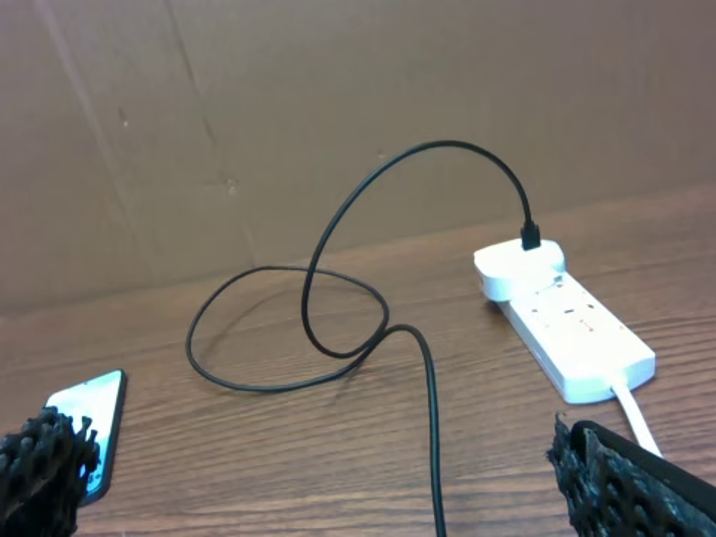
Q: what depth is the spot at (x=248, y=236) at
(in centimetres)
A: Approximately 63.8 cm.
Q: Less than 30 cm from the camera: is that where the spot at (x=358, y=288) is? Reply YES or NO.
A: NO.
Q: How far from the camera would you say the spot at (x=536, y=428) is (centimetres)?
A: Approximately 31.8 cm.
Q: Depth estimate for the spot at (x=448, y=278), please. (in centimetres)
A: Approximately 51.8 cm.
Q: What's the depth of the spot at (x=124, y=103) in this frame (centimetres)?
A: Approximately 56.2 cm.
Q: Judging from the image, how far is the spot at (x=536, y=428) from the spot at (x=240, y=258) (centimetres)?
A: Approximately 44.9 cm.
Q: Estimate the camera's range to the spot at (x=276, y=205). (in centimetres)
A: Approximately 61.9 cm.
